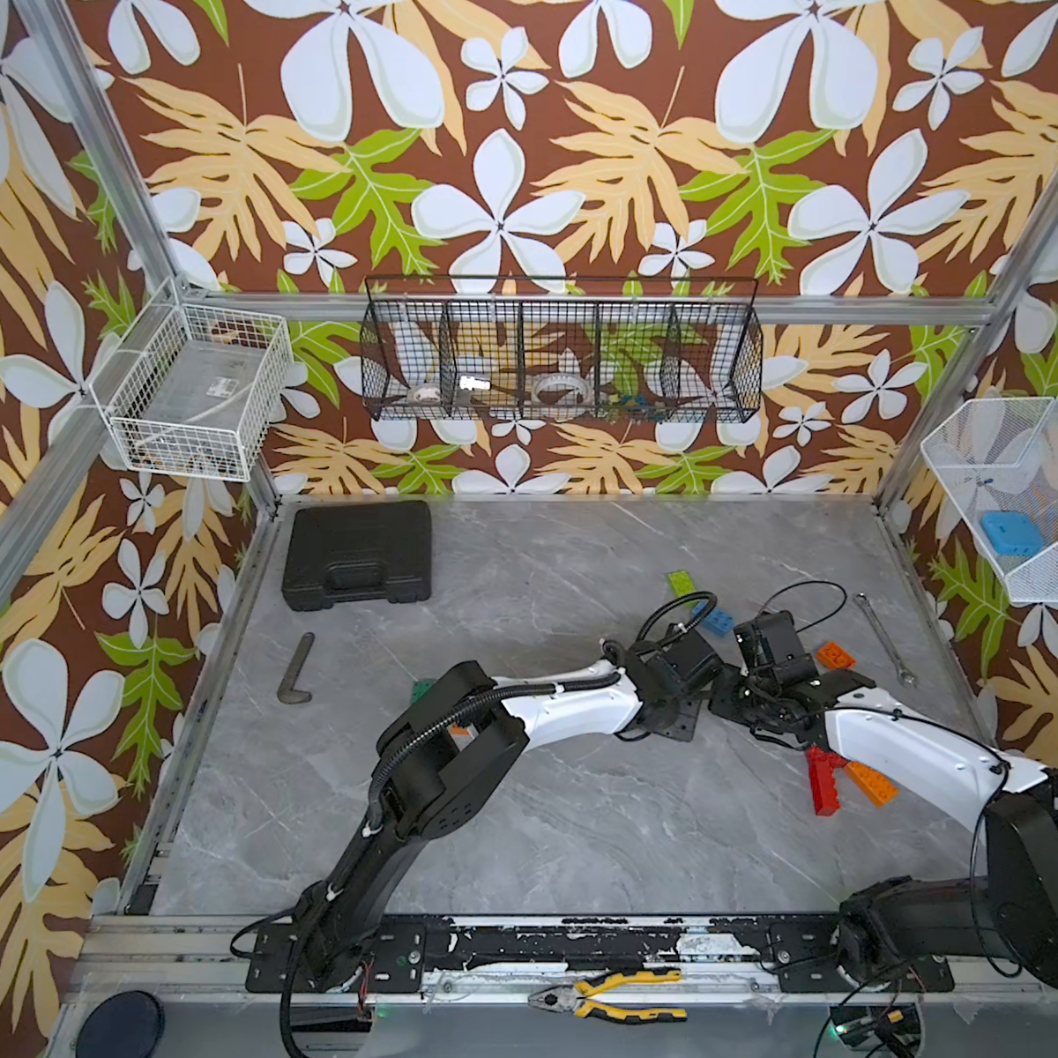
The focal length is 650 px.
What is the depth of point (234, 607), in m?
1.14
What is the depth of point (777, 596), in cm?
70.4
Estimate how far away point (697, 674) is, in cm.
74.6
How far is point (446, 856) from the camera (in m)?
0.83
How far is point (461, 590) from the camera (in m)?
1.10
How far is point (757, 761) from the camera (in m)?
0.92
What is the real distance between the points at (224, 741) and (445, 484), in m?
0.59
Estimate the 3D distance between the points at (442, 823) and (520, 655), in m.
0.51
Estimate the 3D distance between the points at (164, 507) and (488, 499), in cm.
55.5
